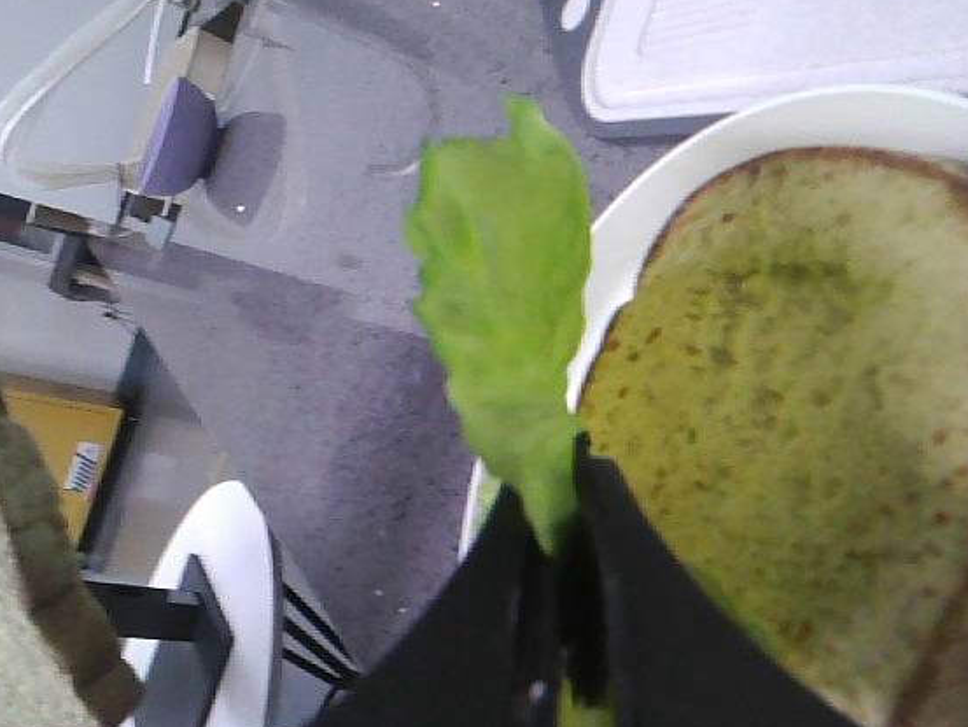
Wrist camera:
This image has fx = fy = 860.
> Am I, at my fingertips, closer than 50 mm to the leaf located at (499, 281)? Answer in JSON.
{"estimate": true}
